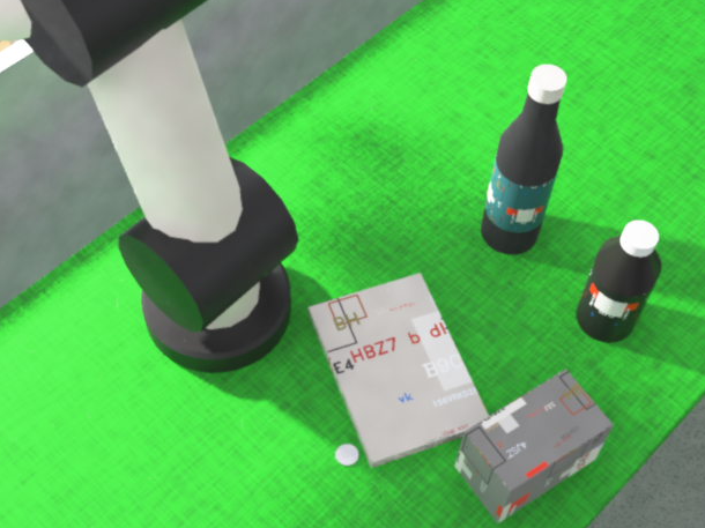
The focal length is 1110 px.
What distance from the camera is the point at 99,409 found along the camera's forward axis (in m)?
1.024

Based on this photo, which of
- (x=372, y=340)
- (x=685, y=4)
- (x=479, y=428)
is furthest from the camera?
(x=685, y=4)

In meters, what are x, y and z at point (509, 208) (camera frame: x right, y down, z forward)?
(0.151, -0.053, 1.069)

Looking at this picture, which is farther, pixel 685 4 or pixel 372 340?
pixel 685 4

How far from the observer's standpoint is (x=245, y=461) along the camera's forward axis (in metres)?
1.000

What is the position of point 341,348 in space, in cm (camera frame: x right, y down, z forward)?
(-1.0, 8.0, 105.3)

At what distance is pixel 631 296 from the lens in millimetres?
1006

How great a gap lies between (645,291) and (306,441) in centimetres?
33.6

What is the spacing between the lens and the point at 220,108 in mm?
1403

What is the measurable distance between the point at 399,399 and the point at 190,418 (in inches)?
7.62

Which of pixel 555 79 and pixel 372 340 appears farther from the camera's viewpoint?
pixel 372 340

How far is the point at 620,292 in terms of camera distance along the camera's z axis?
1004mm

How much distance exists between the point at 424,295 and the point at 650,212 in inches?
10.55

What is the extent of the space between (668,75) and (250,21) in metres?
0.495

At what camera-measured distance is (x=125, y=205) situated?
1.380 m

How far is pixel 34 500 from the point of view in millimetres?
974

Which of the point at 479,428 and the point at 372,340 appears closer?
the point at 479,428

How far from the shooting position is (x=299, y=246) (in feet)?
3.705

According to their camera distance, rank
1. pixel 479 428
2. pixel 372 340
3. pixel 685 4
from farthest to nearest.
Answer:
pixel 685 4
pixel 372 340
pixel 479 428

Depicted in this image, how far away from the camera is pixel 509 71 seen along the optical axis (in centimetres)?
127.0

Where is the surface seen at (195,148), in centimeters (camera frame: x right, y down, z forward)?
(-12.3, -9.1, 87.4)

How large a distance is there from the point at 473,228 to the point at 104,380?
40.1 centimetres

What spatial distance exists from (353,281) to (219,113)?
40.3 cm
